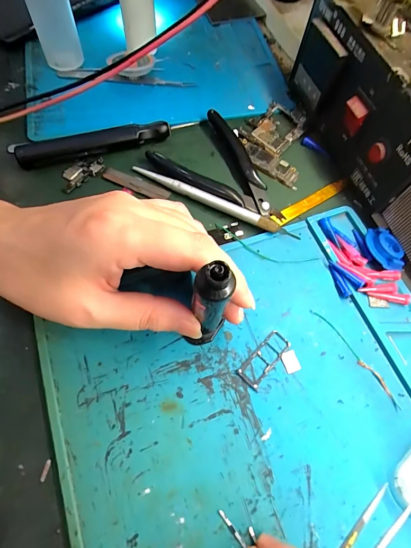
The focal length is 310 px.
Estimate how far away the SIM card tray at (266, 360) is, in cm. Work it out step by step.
Edges: (283, 337), (245, 382)
True size parallel to the image plane ≈ 3.8 cm
Size in pixels = √((283 − 245)² + (382 − 337)²) = 59 px
Depth = focal length × true size / size in pixels = 310 × 3.8 / 59 = 20.0 cm
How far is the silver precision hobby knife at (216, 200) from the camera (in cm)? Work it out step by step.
Edges: (132, 167), (282, 230)
True size parallel to the image plane ≈ 12.9 cm
Size in pixels = √((282 − 132)² + (230 − 167)²) = 163 px
Depth = focal length × true size / size in pixels = 310 × 12.9 / 163 = 24.5 cm
